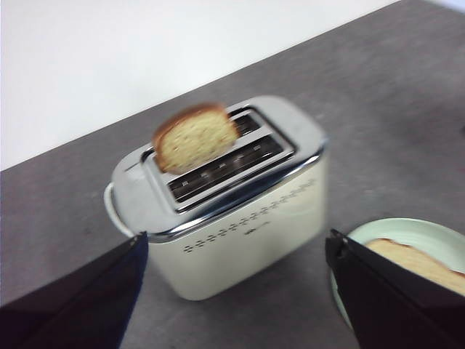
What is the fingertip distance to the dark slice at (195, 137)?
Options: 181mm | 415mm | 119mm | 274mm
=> 274mm
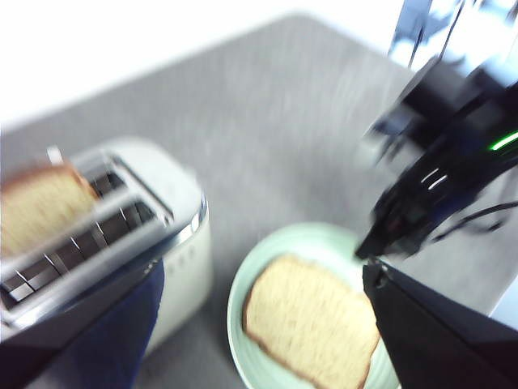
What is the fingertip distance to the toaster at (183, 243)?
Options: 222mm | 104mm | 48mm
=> 222mm
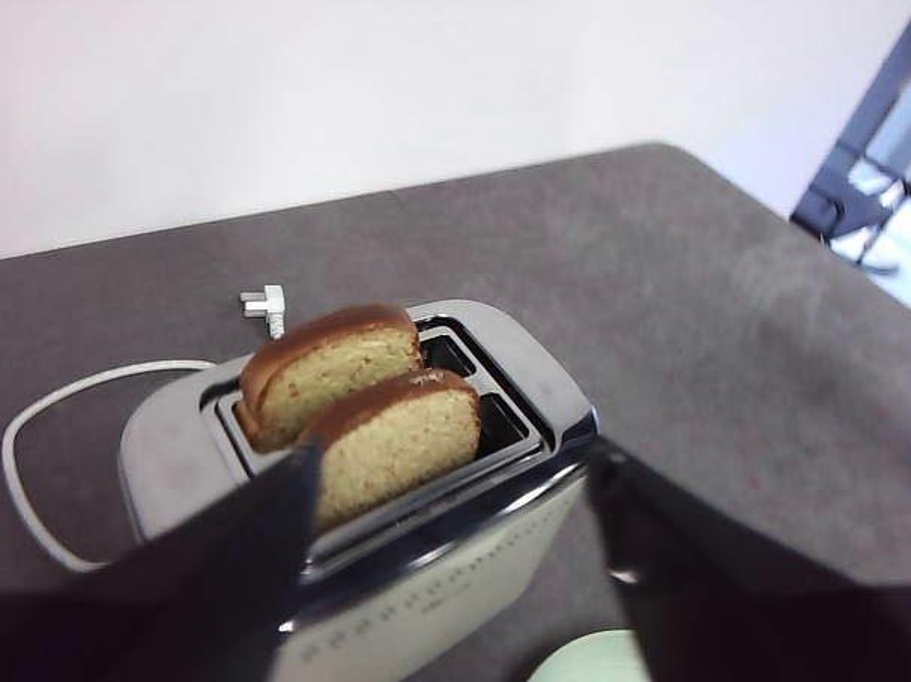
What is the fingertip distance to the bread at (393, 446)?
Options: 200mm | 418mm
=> 200mm
